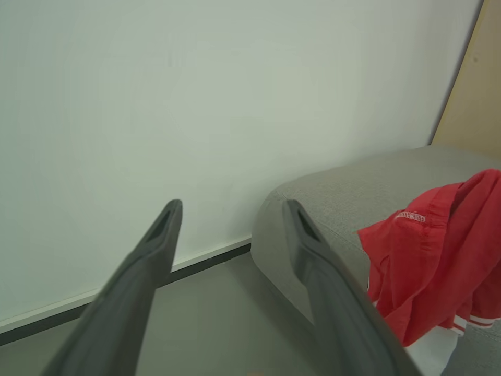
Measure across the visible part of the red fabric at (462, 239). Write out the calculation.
Physical size ≈ 14.6 cm
Edge pixels: (444, 186), (491, 321)
Size in the image = √((491 - 444)² + (321 - 186)²) = 143 px
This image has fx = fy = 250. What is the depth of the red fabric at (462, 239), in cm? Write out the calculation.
Distance = focal length × physical size / size in the image = 250 × 14.6 / 143 = 25.5 cm
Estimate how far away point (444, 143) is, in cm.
113.1
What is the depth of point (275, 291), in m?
0.641
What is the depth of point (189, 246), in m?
0.714
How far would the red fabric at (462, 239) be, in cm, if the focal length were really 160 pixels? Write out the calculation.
Distance = focal length × physical size / size in the image = 160 × 14.6 / 143 = 16.3 cm
